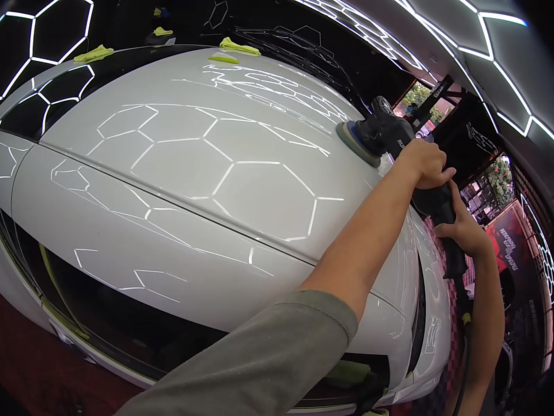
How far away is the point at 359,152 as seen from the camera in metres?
0.43

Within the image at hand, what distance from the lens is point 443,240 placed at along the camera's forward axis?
283 millimetres

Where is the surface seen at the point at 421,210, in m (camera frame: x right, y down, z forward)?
(0.276, 0.002, 0.336)

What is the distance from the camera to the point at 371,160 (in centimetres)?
44.4

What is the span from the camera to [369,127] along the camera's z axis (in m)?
0.42

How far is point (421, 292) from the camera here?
97.1 cm

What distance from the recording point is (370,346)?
263 millimetres

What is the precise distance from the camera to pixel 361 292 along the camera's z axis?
0.512 ft

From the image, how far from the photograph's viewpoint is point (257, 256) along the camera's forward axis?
265mm

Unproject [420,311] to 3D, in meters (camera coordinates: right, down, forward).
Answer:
(0.794, 0.541, 0.855)

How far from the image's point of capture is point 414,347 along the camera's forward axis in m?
0.69
